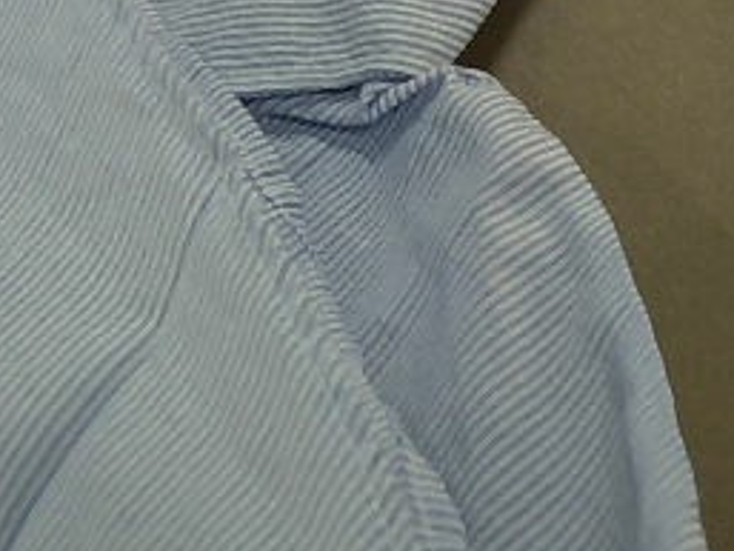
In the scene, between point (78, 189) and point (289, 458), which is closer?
point (289, 458)

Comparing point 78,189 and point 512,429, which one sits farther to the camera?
point 78,189

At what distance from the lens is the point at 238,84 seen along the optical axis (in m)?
0.295

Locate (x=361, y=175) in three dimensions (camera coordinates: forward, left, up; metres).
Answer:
(0.282, 0.001, 0.021)

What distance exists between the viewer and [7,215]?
274mm

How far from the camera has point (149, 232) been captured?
26.1cm

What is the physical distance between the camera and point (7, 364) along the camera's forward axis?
25.9 cm

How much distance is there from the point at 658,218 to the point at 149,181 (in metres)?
0.103

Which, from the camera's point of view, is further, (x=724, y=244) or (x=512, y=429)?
(x=724, y=244)

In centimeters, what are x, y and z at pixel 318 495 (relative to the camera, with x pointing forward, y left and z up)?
(22.4, 0.8, -3.7)

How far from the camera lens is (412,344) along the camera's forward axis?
265mm

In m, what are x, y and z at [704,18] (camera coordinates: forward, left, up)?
(0.287, -0.074, 0.056)

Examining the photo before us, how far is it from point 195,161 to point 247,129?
0.012 m

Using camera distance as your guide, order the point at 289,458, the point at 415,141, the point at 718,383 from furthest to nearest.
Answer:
the point at 415,141
the point at 718,383
the point at 289,458

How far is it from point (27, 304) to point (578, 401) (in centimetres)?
11.0

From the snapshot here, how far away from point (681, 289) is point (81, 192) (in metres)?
0.122

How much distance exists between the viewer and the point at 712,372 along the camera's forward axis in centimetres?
25.4

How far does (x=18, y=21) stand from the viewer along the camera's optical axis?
0.291 m

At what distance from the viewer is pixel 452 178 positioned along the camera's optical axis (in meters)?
0.266

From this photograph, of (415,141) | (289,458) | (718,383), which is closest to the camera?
(289,458)

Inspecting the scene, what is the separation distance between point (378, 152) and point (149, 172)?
4.9cm

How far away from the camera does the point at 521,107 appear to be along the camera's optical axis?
27.0cm
